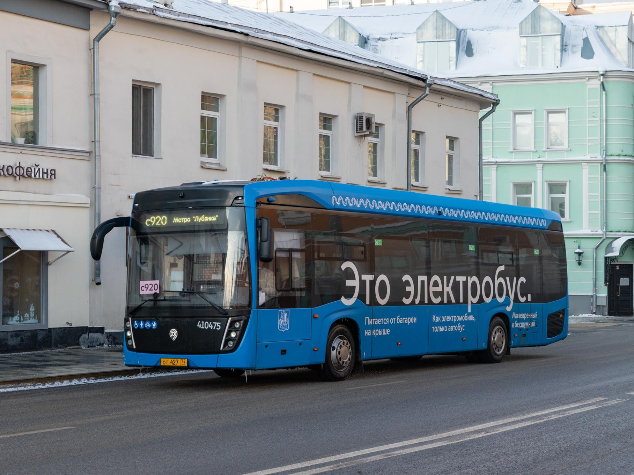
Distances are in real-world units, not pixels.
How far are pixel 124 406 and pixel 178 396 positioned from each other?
4.33 feet

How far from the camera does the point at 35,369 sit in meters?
15.9

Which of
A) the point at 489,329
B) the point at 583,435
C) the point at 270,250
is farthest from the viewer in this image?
the point at 489,329

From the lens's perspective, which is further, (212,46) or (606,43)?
(606,43)

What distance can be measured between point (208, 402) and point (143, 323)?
2295 millimetres

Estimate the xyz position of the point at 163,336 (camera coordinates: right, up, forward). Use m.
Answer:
(-2.19, -1.41, 13.60)

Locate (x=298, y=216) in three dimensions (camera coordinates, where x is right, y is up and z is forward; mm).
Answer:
(-278, 314, 14188)

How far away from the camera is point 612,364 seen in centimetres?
1751

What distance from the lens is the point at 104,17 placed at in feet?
69.0

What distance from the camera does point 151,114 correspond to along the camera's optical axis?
74.4ft

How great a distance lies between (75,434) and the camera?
31.0ft

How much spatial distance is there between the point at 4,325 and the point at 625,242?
33.3 meters

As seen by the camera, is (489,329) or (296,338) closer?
(296,338)

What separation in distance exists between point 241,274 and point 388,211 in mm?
3647

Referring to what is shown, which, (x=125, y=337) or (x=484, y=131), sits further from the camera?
(x=484, y=131)

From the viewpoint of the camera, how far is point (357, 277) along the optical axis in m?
15.1

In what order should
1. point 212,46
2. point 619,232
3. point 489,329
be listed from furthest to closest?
point 619,232
point 212,46
point 489,329

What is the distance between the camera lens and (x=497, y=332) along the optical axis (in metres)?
18.7

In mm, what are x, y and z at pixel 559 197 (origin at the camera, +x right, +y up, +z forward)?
(12224, 2015, 48058)

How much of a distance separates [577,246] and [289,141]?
2524 centimetres

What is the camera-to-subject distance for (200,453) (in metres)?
8.32

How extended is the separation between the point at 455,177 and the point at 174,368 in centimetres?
2098

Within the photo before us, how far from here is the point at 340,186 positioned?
15140 millimetres
